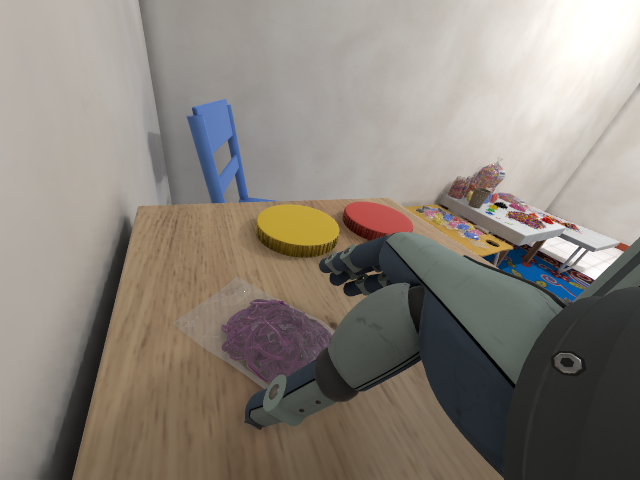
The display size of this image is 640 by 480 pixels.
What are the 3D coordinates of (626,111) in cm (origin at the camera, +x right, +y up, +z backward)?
(305.5, 128.1, -239.1)

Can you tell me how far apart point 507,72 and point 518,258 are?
1335 mm

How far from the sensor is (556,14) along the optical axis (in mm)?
1414

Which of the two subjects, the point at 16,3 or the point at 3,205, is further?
the point at 16,3

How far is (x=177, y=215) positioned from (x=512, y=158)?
2604 millimetres

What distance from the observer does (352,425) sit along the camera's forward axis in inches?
5.51

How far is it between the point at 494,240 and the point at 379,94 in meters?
1.122

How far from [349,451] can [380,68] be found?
1.386m

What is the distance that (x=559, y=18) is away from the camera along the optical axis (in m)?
1.440

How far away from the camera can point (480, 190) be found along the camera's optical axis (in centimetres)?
171.1

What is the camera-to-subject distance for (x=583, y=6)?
4.830 feet

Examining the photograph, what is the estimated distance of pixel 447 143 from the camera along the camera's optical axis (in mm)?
1598

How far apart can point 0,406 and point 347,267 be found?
16.1 cm

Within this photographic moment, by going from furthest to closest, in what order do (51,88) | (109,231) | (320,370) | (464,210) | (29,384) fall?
(464,210), (109,231), (51,88), (29,384), (320,370)

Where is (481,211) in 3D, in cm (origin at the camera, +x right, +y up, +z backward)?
(111.6, 19.7, -165.8)

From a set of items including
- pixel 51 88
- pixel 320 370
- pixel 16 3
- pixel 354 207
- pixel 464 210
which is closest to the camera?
pixel 320 370

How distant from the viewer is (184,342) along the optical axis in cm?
16.4

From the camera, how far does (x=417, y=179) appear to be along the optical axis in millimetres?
1660

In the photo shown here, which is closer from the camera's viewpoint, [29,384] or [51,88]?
[29,384]

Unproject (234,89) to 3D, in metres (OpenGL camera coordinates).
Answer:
(-0.329, 0.580, -0.925)

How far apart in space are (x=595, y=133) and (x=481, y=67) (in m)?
2.199

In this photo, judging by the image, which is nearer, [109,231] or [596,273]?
[109,231]

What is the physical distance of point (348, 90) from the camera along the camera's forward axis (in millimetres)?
1119
